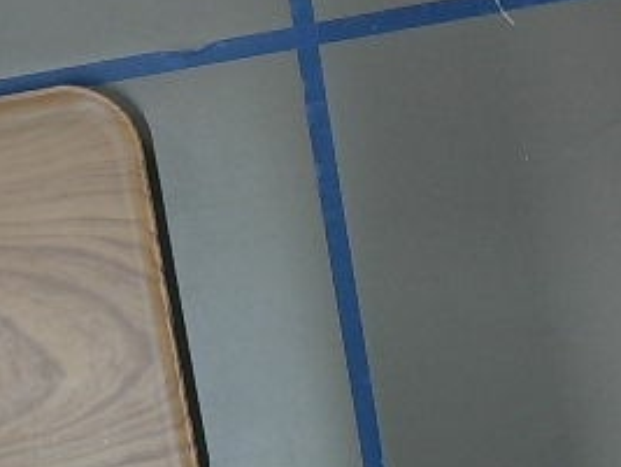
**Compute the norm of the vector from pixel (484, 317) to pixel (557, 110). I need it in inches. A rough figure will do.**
4 inches

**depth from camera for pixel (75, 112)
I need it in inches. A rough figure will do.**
19 inches

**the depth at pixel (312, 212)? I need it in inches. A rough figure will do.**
20 inches

